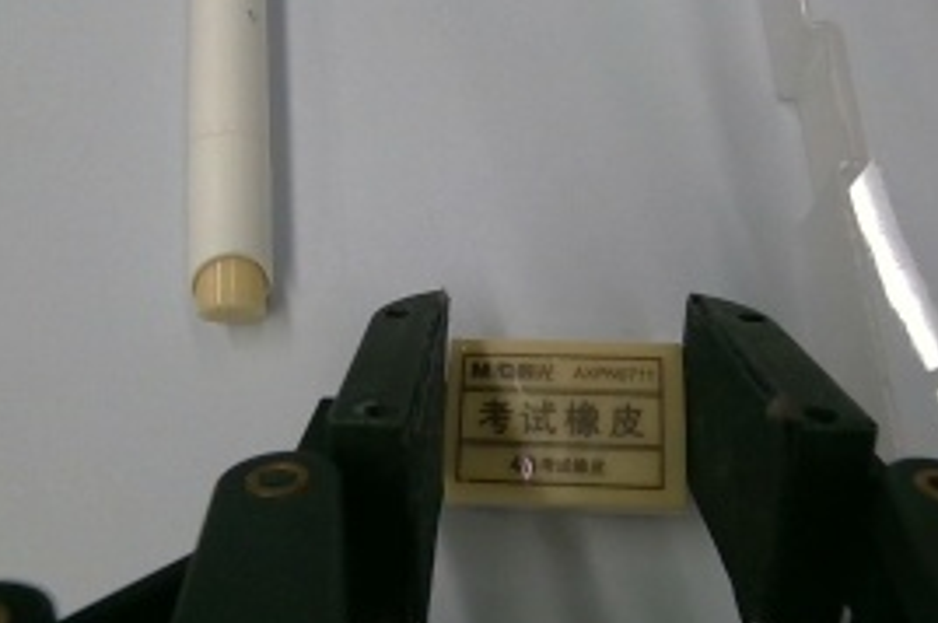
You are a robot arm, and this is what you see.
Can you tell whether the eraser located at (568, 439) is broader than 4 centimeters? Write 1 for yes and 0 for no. 0
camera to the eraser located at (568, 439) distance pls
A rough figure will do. Roughly 8 centimeters.
